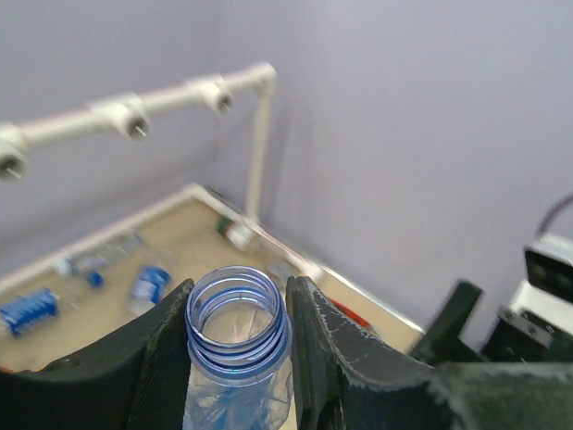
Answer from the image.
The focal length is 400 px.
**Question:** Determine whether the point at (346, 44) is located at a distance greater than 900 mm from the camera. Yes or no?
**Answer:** no

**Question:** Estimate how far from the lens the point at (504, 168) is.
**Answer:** 616 mm

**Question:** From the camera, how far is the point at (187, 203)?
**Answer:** 977 mm

